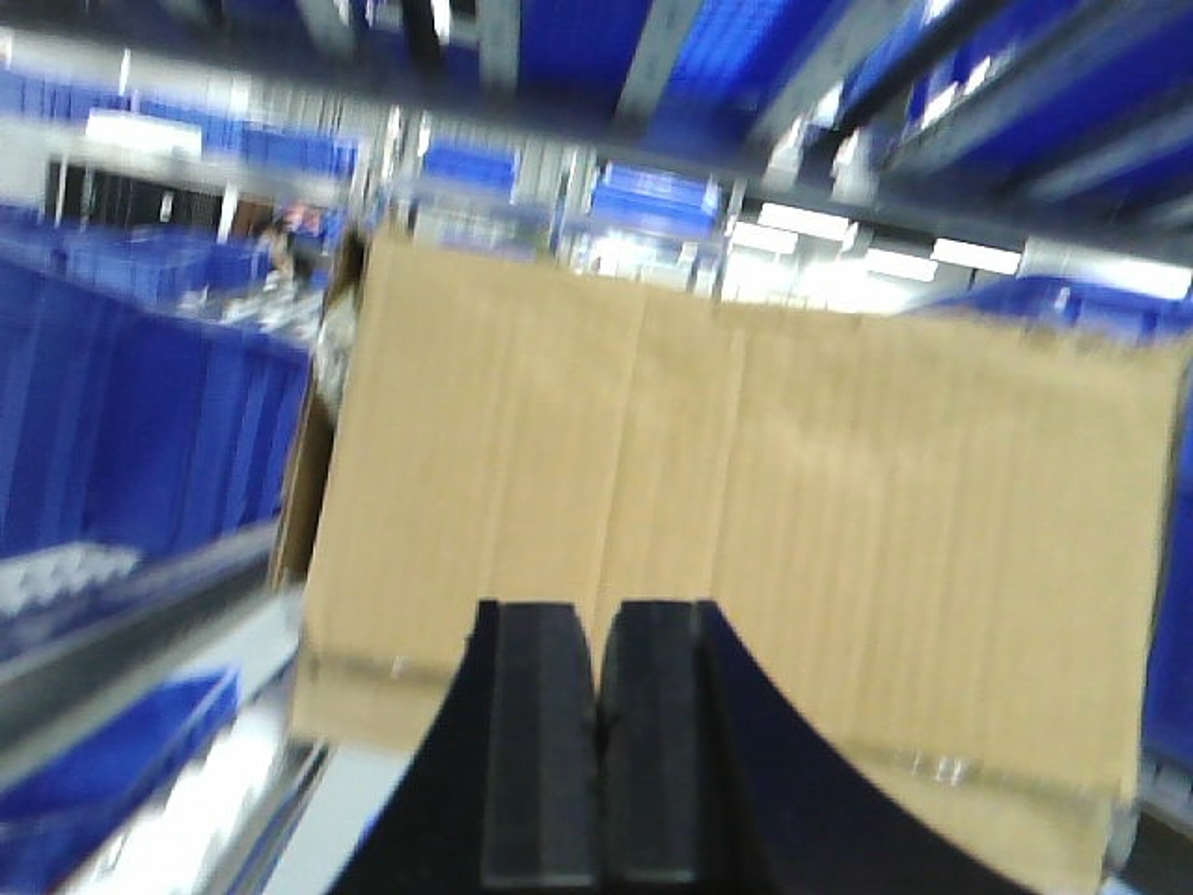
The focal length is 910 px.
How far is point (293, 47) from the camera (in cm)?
93.9
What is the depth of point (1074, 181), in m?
1.04
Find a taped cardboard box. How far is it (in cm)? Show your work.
Position in the image: (918, 504)
Edges: (332, 462), (1155, 577)
Apparent size = sqrt((1155 - 332)^2 + (577 - 462)^2) = 831 px
True size ≈ 31.3 cm
Depth = focal length * true size / apparent size = 910 * 31.3 / 831 = 34.3 cm
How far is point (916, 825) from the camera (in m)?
0.07
